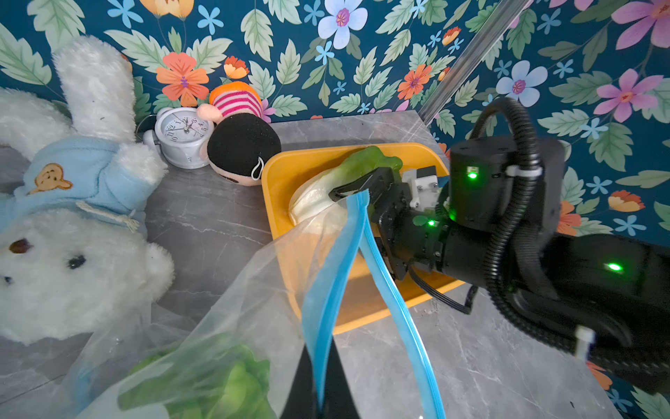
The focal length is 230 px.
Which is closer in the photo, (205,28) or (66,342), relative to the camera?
(66,342)

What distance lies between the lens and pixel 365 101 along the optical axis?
1.815ft

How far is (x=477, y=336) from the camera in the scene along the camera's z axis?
0.398 meters

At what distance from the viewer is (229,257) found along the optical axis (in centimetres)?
33.7

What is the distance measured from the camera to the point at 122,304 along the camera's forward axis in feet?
0.786

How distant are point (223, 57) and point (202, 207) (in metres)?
0.218

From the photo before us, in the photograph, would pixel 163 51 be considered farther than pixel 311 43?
No

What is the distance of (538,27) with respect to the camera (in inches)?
17.68

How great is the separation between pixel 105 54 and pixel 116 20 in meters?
0.046

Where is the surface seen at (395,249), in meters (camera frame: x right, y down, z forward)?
(0.077, 0.038, 0.249)

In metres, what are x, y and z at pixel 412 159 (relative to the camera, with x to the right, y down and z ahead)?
(0.176, -0.097, 0.465)

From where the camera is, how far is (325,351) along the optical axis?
7.8cm

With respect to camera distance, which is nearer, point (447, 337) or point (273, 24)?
point (273, 24)

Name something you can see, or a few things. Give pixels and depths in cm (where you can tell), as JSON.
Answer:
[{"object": "yellow tray", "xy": [286, 164], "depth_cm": 36.5}, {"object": "blue zip strip", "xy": [348, 254]}, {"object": "zipper bag", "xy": [235, 291]}, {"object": "bagged cabbage", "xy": [202, 377]}]

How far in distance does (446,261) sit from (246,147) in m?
0.278

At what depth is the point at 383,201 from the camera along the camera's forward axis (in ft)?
0.833

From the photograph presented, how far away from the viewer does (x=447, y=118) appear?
0.644 meters

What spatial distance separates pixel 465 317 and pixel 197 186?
498 millimetres
